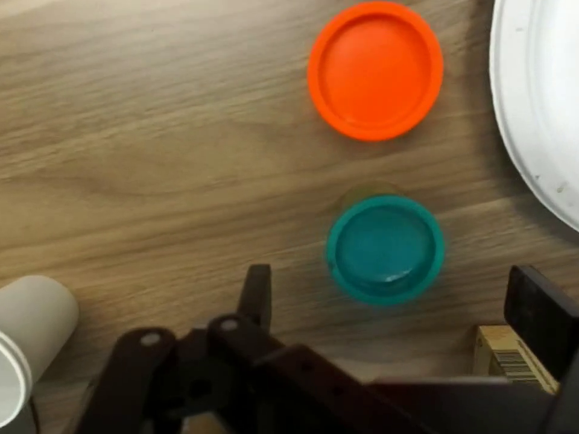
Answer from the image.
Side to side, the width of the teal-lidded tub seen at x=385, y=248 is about 5.6 cm.
